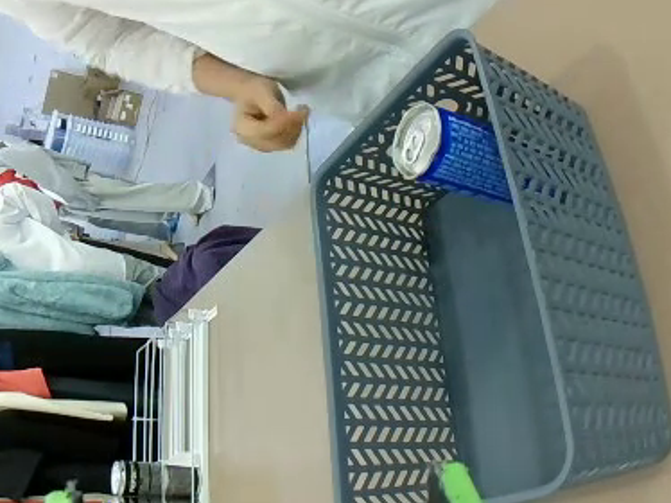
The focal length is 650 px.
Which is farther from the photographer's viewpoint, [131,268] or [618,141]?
[131,268]

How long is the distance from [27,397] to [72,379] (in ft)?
0.916

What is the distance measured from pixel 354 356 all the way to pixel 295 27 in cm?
39.3

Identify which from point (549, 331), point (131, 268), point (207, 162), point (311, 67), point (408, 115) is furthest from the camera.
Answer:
point (207, 162)

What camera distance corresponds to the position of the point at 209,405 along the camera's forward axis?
3.392ft

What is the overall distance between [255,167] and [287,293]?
2.617 meters

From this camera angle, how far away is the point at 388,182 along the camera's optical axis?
58.1 centimetres

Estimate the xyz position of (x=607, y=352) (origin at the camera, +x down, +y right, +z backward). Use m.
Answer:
(0.057, 0.159, -0.353)

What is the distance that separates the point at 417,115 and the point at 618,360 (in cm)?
23.2

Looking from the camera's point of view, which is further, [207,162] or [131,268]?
[207,162]

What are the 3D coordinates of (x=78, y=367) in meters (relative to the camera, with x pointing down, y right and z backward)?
(0.411, -0.909, -2.154)

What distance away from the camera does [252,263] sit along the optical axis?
38.41 inches

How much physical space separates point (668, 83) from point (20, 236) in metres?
2.272

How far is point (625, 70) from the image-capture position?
445mm

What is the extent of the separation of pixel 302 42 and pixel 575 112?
0.373 meters

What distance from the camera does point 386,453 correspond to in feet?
1.602

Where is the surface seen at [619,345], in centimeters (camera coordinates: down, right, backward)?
(5.5, 17.2, -36.3)

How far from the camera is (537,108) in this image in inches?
16.42

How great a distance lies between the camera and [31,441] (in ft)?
5.941

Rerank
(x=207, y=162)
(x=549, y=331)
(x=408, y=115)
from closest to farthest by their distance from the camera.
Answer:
(x=549, y=331)
(x=408, y=115)
(x=207, y=162)

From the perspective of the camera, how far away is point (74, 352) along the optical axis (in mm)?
2148

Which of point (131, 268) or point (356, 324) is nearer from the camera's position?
point (356, 324)

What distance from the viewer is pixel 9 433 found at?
1.774 m
